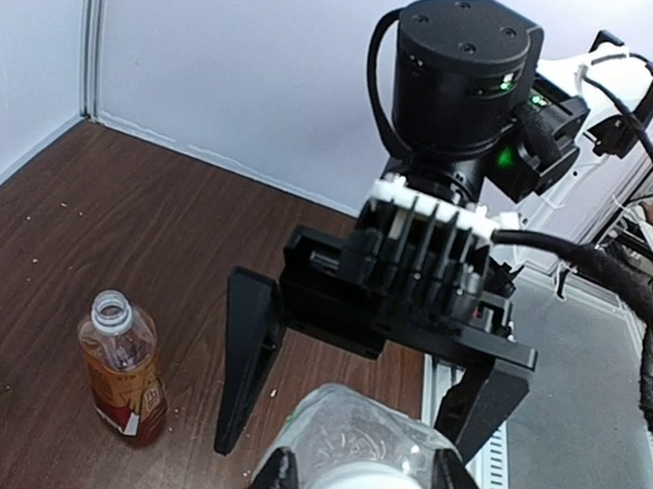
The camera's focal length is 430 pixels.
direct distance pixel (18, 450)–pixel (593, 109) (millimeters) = 600
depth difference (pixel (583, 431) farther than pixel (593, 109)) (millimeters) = 269
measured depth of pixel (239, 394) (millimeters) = 166
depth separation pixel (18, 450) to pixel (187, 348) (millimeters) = 152
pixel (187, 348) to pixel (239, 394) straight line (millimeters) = 339
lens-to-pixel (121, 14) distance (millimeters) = 648
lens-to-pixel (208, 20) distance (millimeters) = 633
